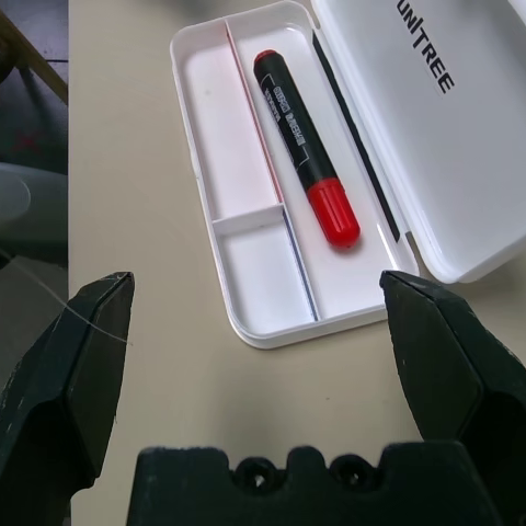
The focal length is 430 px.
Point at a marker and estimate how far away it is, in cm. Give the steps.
Pixel: (324, 191)
Edge pixels: (292, 156), (321, 143)
Apparent size = √((321 − 292)² + (156 − 143)²) = 32 px
Actual size ≈ 1.6 cm
Distance from the camera = focal length × actual size ÷ apparent size = 430 × 1.6 ÷ 32 = 21.5 cm
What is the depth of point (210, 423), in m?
0.19
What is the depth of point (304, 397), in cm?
18.5
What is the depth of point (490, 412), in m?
0.07
